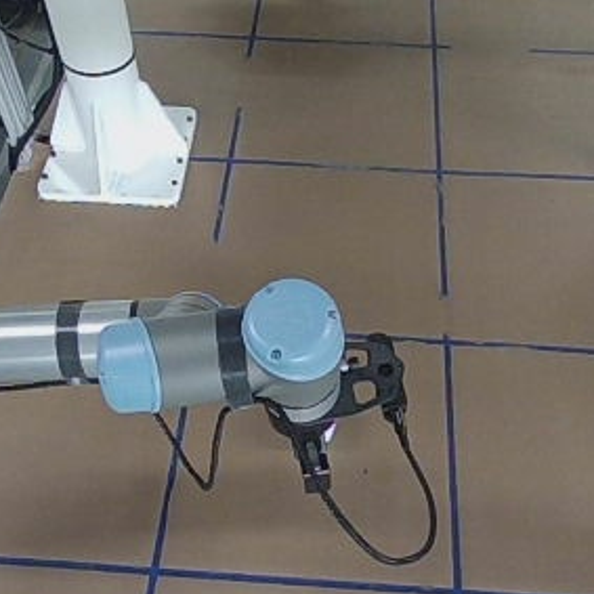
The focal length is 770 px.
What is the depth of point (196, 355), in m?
0.60
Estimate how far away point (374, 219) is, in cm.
139.6
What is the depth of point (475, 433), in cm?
114.5
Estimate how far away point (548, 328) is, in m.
1.26
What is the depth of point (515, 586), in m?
1.01
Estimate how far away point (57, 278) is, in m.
1.32
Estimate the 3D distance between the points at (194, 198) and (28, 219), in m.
0.30
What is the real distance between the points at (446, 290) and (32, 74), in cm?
82.8
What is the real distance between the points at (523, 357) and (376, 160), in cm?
50.8
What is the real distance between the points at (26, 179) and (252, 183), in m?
0.43
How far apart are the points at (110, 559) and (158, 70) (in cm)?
107.8
